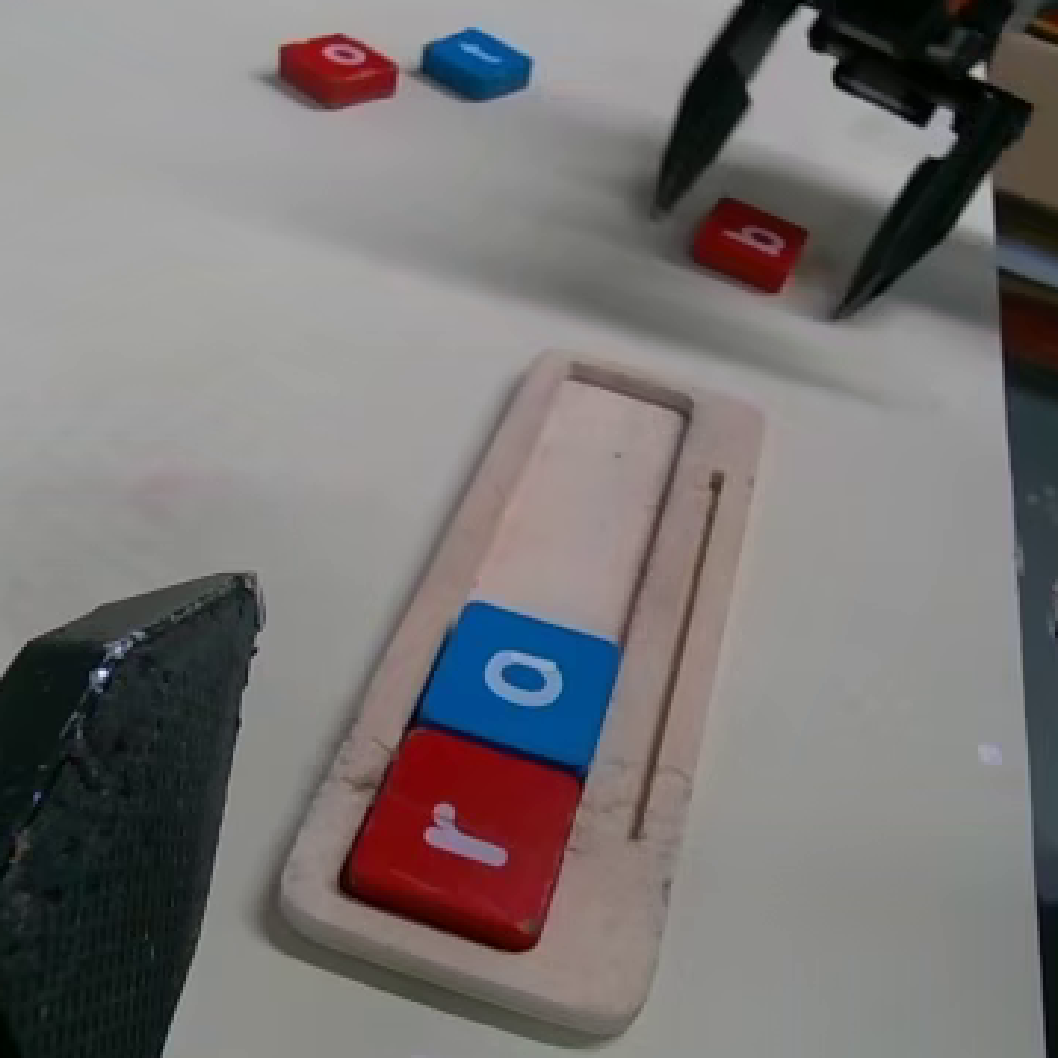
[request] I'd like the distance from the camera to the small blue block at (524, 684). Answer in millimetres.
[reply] 217 millimetres
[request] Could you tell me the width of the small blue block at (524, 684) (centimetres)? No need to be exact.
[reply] 3 centimetres
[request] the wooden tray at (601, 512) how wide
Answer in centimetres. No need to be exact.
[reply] 6 centimetres
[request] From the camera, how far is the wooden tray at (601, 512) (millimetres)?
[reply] 270 millimetres
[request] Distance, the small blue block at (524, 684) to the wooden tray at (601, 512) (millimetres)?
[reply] 64 millimetres
